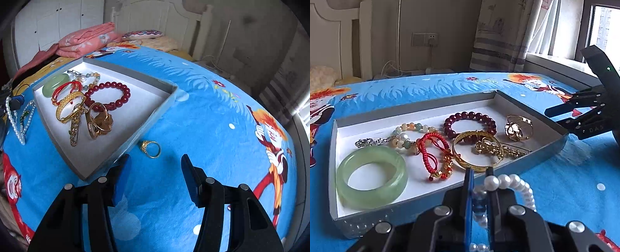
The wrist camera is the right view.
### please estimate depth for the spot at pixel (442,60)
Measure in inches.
48.1

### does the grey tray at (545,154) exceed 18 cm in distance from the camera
Yep

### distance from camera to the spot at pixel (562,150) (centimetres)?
25.6

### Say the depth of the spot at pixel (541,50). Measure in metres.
0.873

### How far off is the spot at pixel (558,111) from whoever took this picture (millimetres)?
317

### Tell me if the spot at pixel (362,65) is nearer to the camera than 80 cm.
Nope

